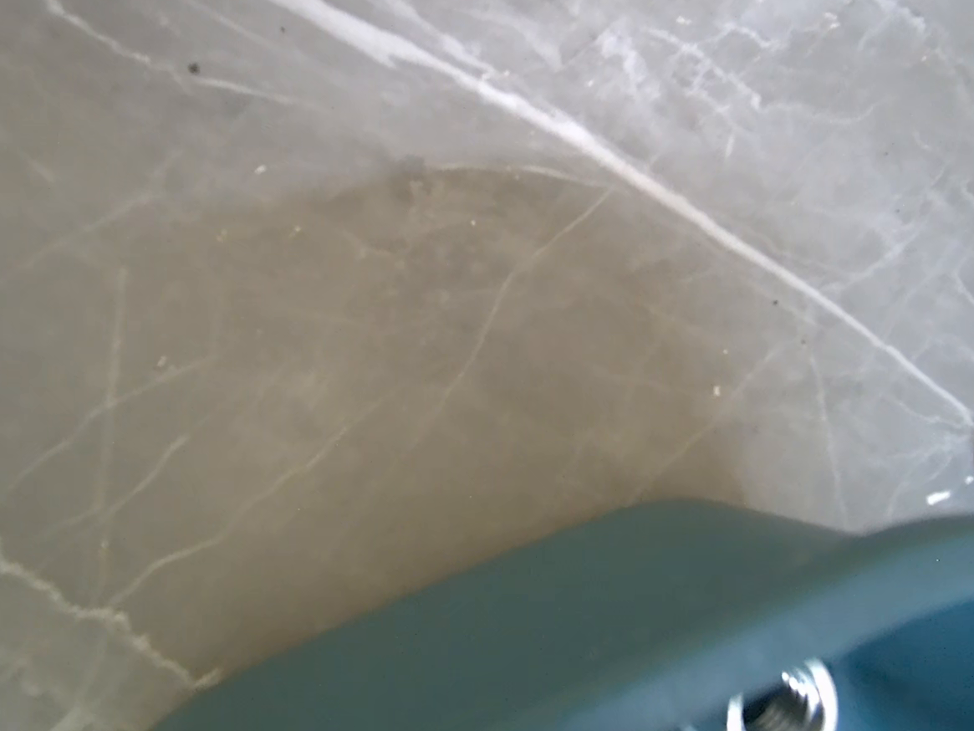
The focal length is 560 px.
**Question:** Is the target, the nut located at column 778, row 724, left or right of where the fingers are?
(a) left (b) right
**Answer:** b

